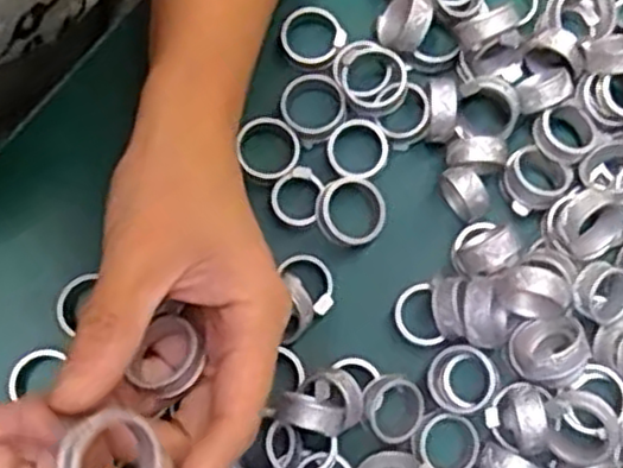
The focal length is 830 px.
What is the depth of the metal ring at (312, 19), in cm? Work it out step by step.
Edge pixels: (278, 37), (347, 37)
Real size ≈ 3.0 cm
Size in the image = 347 − 278 = 69 px
Distance from the camera = focal length × real size / size in the image = 830 × 3.0 / 69 = 36.1 cm
